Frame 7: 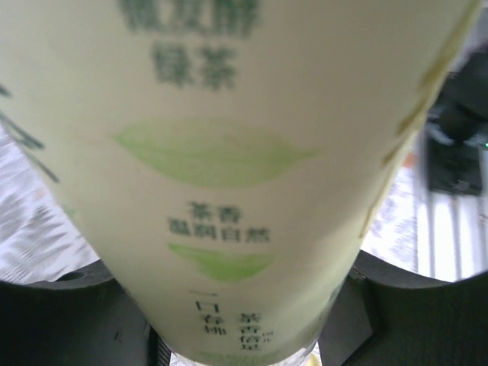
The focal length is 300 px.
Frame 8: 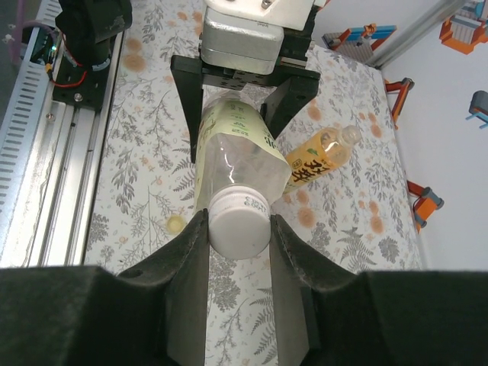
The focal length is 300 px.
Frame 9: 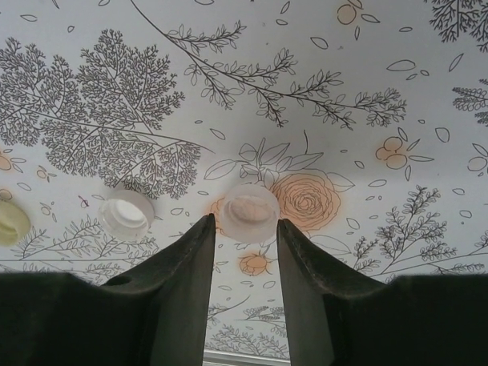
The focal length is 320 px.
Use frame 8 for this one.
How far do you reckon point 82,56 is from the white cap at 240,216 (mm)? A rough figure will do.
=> 471
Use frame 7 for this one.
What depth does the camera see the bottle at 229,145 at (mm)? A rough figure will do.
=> 40
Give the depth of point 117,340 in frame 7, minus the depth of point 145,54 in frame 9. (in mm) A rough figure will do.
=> -72
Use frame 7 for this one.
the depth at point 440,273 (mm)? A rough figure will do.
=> 359
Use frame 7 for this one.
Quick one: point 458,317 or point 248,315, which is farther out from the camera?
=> point 248,315
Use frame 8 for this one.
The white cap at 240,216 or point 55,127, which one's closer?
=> white cap at 240,216
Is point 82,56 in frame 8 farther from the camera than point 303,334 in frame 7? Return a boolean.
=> true
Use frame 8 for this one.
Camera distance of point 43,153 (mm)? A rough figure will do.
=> 431
